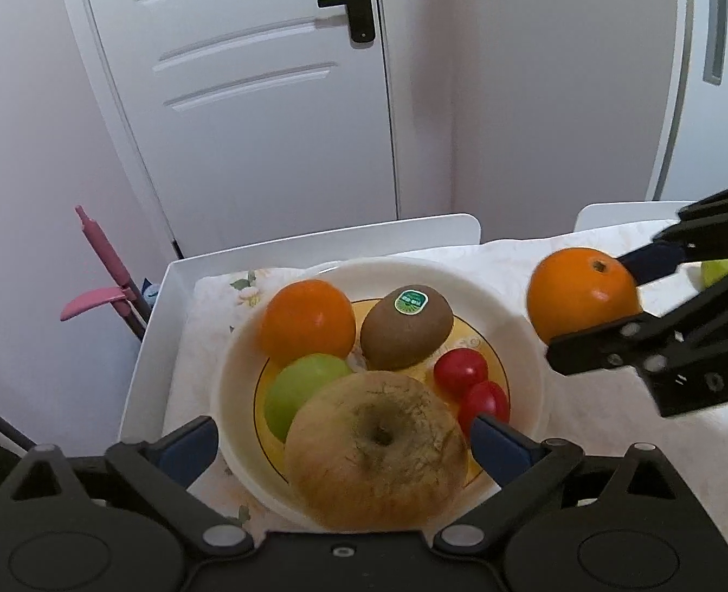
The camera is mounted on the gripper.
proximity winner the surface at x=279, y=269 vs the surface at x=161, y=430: the surface at x=161, y=430
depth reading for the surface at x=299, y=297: 0.245 m
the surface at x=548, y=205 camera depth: 0.714 m
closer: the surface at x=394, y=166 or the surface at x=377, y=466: the surface at x=377, y=466
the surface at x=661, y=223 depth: 0.352 m
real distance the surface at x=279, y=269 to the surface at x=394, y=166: 0.969 m
